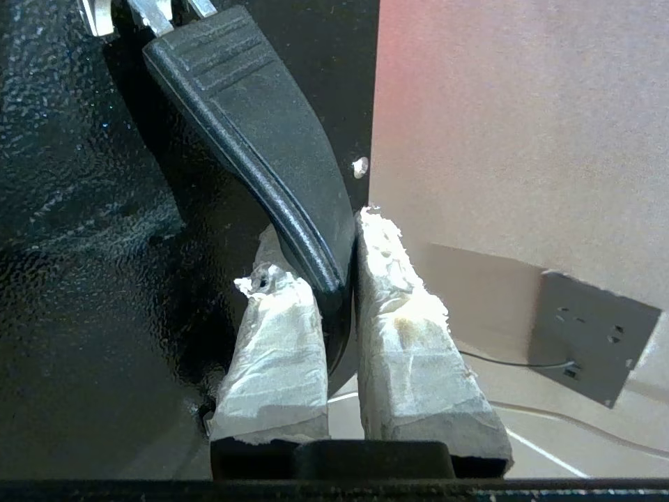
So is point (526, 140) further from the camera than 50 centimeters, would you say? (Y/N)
N
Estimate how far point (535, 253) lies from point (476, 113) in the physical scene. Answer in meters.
~0.146 meters
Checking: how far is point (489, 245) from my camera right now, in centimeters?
It's 45.0 centimeters away.
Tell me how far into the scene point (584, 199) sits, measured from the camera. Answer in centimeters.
That's 35.9 centimeters.
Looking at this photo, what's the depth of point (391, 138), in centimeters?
Close to 42.5 centimeters.
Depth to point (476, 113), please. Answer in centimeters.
About 35.9 centimeters from the camera.
